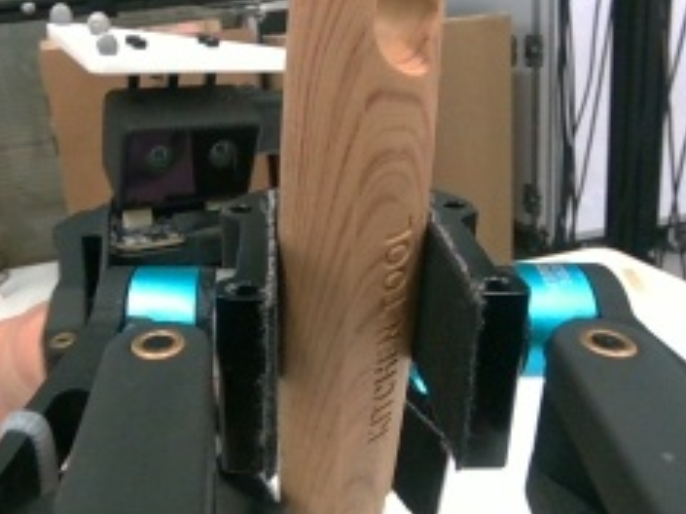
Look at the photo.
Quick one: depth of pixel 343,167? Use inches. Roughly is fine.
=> about 3 inches
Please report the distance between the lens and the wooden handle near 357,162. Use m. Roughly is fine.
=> about 0.09 meters
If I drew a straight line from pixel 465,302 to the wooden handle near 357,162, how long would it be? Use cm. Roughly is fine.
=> about 2 centimeters
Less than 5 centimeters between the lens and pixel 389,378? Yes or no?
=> no
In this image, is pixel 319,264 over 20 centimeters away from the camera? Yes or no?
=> no
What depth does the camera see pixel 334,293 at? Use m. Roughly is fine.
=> about 0.09 meters
